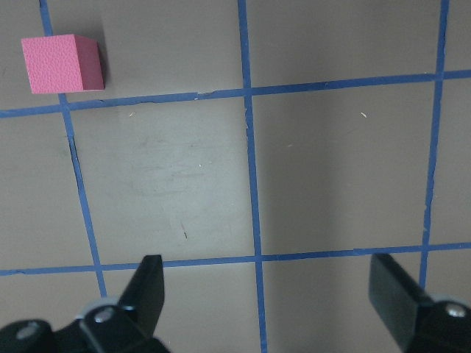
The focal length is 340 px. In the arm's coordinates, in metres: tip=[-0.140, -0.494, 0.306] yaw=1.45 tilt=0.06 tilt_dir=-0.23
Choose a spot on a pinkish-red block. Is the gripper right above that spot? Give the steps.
Pinkish-red block: pixel (62, 62)
Where the gripper would land: (256, 145)
Gap right in the picture ≈ -0.208 m
Gap up in the picture ≈ 0.104 m
Picture right, in the arm's axes = (cos(yaw), sin(yaw)) = (cos(1.45), sin(1.45)) = (0.121, 0.993)
Picture up, in the arm's axes = (-sin(yaw), cos(yaw)) = (-0.993, 0.121)
Move = gap right × picture right + gap up × picture up = -0.208 × (0.121, 0.993) + 0.104 × (-0.993, 0.121) = (-0.128, -0.194) m
Goal = tip + move = (-0.140, -0.494) + (-0.128, -0.194) = (-0.268, -0.688) m
Distance to move = √((-0.128)² + (-0.194)²) = 0.232 m
Lined up (within 0.02 m)? 0.232 ≥ 0.02, so no
